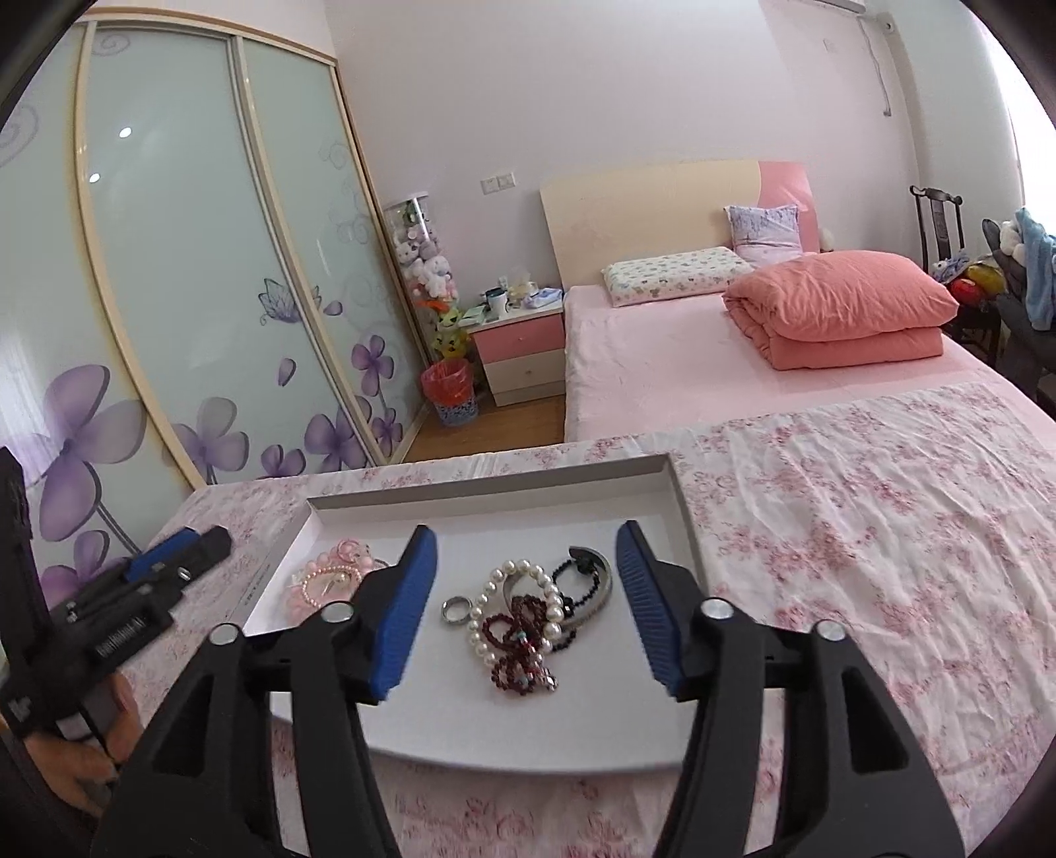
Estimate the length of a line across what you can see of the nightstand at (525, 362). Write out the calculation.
True size ~ 46.4 cm
Opposite edges: (513, 309), (534, 398)
Size in pixels = sqrt((534 - 513)**2 + (398 - 309)**2) = 91 px
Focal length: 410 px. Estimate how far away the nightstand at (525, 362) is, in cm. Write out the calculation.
Distance from the camera = focal length * true size / size in pixels = 410 * 46.4 / 91 = 209.1 cm
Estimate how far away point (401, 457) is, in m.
1.951
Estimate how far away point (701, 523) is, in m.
0.260
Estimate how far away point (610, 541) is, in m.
0.266
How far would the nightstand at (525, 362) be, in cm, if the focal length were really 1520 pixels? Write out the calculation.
Distance from the camera = focal length * true size / size in pixels = 1520 * 46.4 / 91 = 775.0 cm
